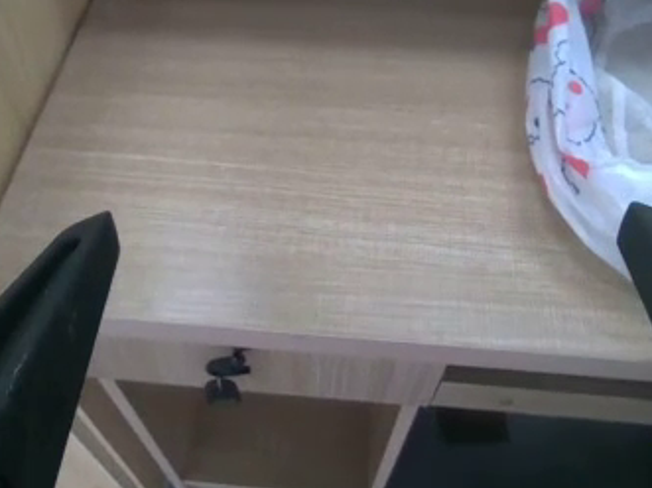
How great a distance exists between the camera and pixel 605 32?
55.8 cm

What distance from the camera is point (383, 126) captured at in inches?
19.36

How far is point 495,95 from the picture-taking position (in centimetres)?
51.9

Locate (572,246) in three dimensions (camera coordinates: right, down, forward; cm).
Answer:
(16.4, 0.2, 43.8)

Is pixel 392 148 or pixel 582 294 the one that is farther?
pixel 392 148

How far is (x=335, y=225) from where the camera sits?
1.433 ft

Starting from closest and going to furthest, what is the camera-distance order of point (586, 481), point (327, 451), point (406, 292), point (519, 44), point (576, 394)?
point (406, 292)
point (576, 394)
point (519, 44)
point (327, 451)
point (586, 481)

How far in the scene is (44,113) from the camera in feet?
1.577

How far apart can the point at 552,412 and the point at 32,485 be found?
1.589 ft

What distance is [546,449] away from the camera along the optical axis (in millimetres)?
1055

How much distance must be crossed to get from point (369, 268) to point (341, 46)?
0.219 m

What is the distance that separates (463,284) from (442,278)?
0.55 inches

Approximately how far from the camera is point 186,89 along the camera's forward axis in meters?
0.504

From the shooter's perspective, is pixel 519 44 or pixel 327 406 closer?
pixel 519 44

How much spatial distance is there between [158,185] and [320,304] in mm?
144

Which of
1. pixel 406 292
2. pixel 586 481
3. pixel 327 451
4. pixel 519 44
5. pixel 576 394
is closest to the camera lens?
pixel 406 292

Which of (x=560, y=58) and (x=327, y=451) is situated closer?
(x=560, y=58)

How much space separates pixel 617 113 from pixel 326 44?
23.6cm

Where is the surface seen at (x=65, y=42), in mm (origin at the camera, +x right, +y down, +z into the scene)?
(-211, -164, 522)

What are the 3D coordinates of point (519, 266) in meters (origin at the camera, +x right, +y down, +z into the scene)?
(0.126, 0.015, 0.426)

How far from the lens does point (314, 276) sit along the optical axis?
0.413m

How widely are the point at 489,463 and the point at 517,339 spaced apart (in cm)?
72.0

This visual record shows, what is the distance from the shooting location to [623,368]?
0.399 meters
